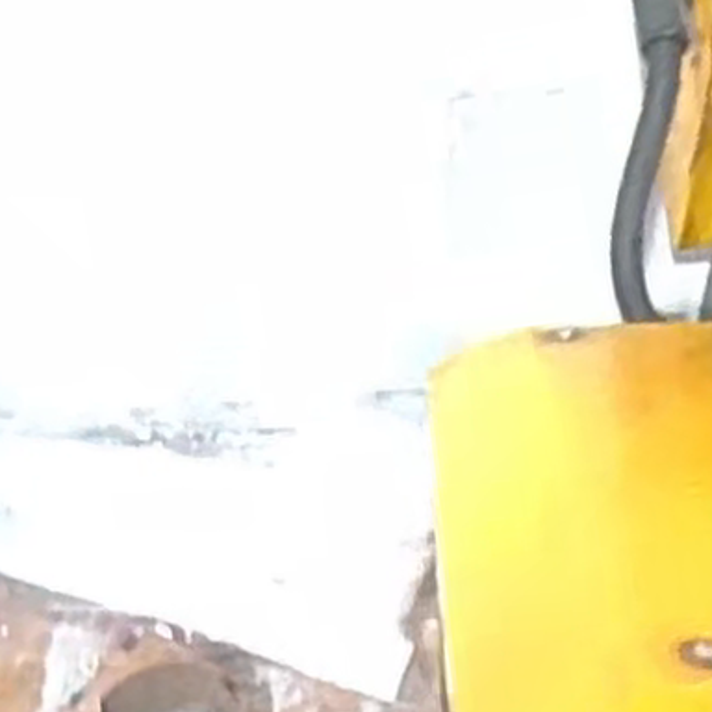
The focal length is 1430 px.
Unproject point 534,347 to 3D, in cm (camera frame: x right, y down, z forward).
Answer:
(6.9, -0.3, 55.3)

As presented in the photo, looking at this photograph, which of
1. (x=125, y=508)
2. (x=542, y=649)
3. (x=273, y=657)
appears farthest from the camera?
(x=125, y=508)

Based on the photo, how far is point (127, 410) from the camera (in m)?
0.93

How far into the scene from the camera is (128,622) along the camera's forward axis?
2.640ft

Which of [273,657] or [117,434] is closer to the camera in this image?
[273,657]

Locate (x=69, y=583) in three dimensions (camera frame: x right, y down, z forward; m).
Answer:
(-0.168, 0.133, 0.829)

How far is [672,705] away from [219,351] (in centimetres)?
67.8

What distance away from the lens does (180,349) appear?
0.95 meters

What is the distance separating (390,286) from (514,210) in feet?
0.31

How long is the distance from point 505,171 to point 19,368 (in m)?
0.34

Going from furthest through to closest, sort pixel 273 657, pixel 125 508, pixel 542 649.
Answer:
1. pixel 125 508
2. pixel 273 657
3. pixel 542 649

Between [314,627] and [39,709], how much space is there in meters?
0.16

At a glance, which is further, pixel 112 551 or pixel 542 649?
pixel 112 551

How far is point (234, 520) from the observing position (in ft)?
2.82

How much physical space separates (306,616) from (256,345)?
0.696 feet

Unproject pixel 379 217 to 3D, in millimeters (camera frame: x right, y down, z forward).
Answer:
(16, -92, 972)

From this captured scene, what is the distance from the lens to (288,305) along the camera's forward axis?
3.130 ft

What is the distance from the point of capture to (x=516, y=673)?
317 millimetres

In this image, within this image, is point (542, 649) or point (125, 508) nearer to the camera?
point (542, 649)

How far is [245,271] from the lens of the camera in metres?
0.97

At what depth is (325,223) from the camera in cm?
97.8

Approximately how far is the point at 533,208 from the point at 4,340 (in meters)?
0.35

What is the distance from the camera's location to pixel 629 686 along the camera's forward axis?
299mm
